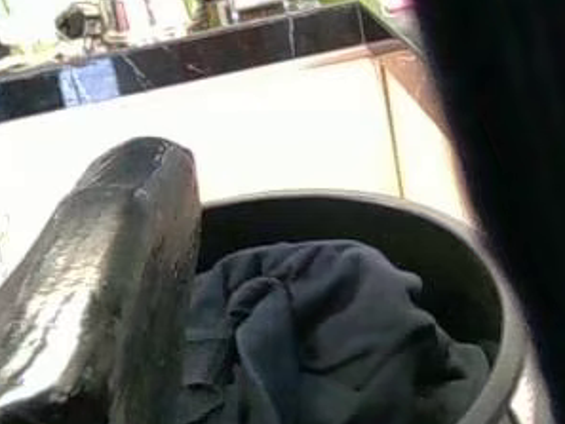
Camera-to-surface at <2, 307> range, in cm? Round it. Tell me briefly. I'd say 7 centimetres.
Estimate how far from the lens the surface at <92, 251> is. In cm, please. Round it. Tell me briefly. Around 7 centimetres.
I'd like the distance from the camera to the surface at <48, 269>. In cm, please. Round it. Tell me briefly. About 7 centimetres from the camera.
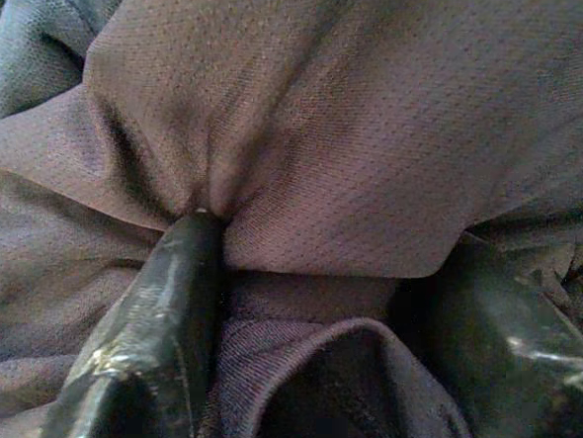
Camera-to-surface at <442, 392> range, in cm? Round it. Tell me briefly. I'd say 7 centimetres.
Estimate how far from the lens the surface at <255, 48> is. In cm, please. Round it. Tell me briefly. Around 6 centimetres.
I'd like the distance from the camera to the surface at <12, 125>. In cm, please. Round it. Tell me briefly. About 9 centimetres from the camera.
